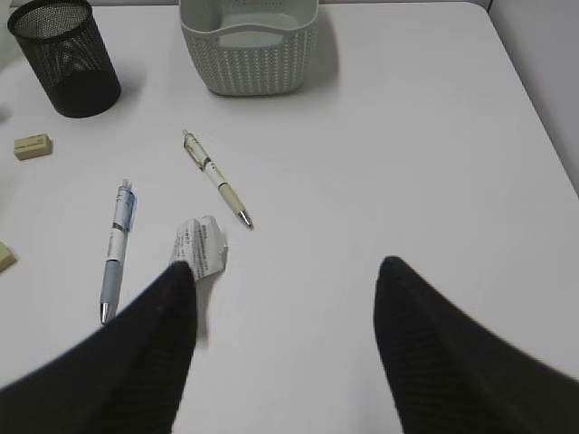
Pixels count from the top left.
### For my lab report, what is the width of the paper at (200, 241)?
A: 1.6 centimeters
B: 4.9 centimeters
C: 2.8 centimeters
B

